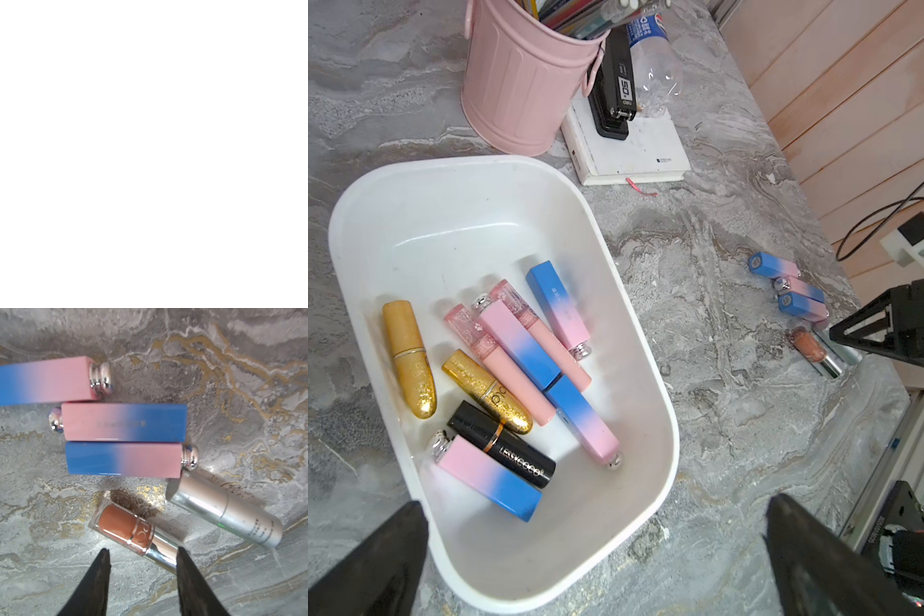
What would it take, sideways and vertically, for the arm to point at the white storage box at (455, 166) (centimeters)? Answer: Needs 9.1 cm to the left and 6.8 cm up to point at the white storage box at (455, 166).
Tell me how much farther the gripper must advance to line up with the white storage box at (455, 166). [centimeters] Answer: Still 17.6 cm.
